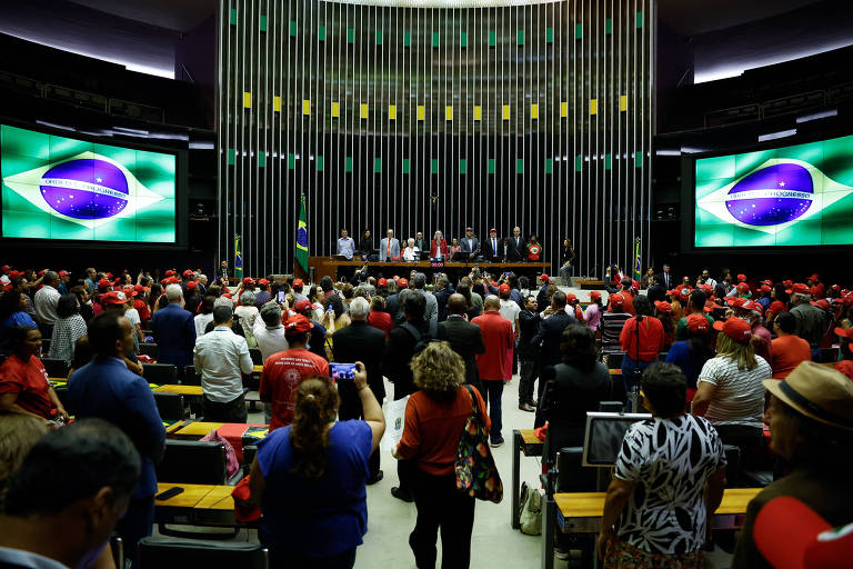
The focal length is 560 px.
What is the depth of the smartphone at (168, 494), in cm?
296.7
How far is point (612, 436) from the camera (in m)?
2.67
